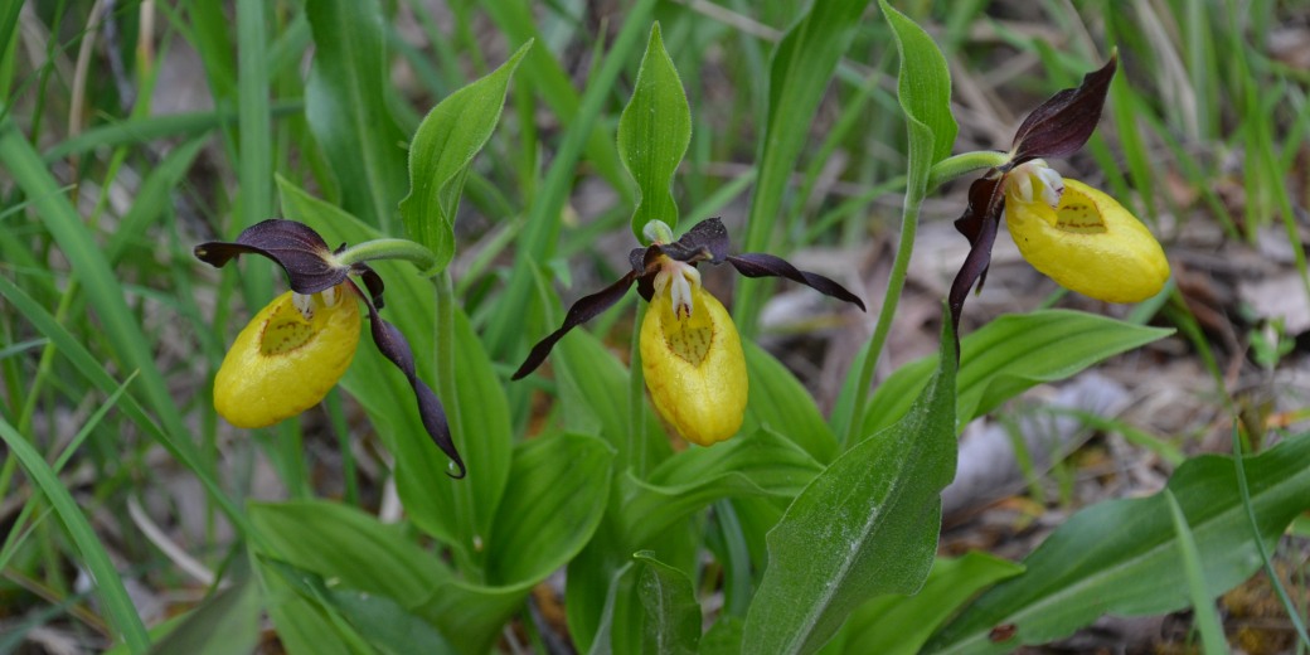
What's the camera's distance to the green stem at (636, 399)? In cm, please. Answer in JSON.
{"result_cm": 30.9}
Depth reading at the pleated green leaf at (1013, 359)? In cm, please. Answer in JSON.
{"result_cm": 31.7}
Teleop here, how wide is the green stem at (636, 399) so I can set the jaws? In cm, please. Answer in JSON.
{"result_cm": 0.3}
